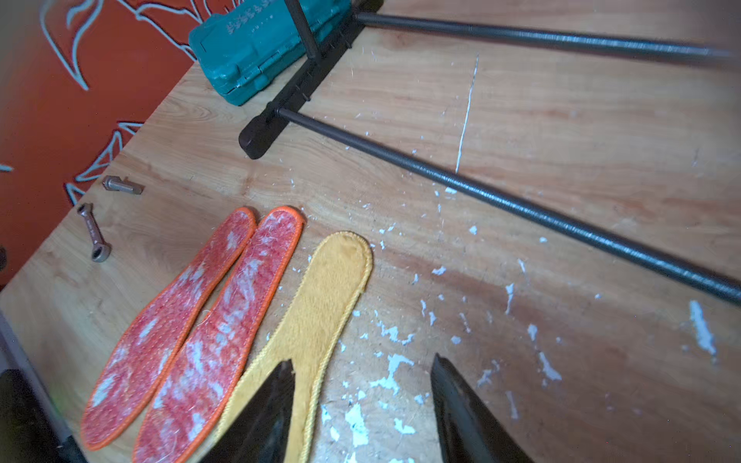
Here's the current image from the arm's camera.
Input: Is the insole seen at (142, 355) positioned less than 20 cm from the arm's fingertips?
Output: no
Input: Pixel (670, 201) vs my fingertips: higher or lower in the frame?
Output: In the frame, pixel (670, 201) appears higher than the fingertips.
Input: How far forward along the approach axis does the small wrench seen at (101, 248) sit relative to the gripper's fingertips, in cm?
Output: That'd be 23.4 cm.
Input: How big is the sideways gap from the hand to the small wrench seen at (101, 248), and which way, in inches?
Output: 14.0 in left, roughly.
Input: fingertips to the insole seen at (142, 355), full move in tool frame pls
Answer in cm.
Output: Move 21.8 cm left, 13.3 cm down and 11.0 cm forward.
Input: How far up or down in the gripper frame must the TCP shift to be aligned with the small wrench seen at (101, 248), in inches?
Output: Move the gripper 3.7 in down.
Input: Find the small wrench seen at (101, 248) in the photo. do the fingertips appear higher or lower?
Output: The fingertips are lower in the photo.
